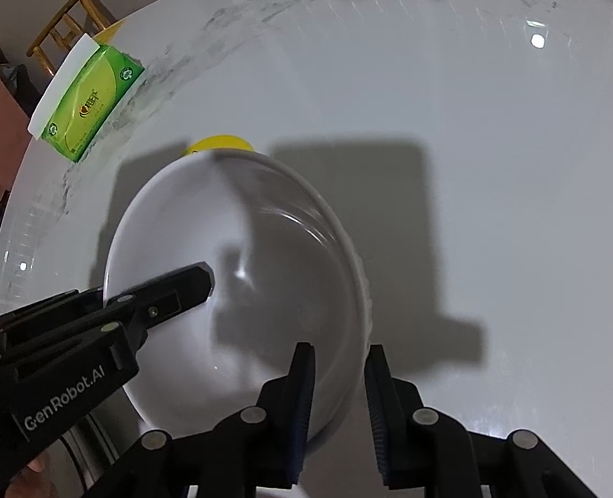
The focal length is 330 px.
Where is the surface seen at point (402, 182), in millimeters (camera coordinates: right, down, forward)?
(49, -35, 163)

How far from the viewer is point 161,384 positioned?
133 millimetres

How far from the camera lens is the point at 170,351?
5.70 inches

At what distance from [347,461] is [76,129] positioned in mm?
395

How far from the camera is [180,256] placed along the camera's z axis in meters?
0.144

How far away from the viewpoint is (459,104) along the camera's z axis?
0.160m

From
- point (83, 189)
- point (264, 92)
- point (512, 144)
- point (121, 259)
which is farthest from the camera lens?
point (83, 189)

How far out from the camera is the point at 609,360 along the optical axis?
0.100 m

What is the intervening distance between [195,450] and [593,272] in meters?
0.178

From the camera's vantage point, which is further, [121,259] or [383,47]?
[383,47]

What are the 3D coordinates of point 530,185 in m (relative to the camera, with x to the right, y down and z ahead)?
(0.112, -0.034, 0.136)

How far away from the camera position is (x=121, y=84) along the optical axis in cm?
29.4

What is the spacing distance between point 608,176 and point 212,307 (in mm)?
225

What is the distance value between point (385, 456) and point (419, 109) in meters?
0.172

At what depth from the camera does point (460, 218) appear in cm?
14.7

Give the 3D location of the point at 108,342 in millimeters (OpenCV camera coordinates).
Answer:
(-61, 27, 84)

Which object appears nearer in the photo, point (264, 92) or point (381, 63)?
point (381, 63)

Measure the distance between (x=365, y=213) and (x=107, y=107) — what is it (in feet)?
1.065

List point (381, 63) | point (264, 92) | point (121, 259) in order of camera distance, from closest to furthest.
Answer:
point (121, 259)
point (381, 63)
point (264, 92)

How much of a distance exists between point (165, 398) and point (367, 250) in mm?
121

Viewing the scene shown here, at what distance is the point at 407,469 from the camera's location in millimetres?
60

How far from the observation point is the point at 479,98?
6.16 inches

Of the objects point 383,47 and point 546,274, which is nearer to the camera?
point 546,274
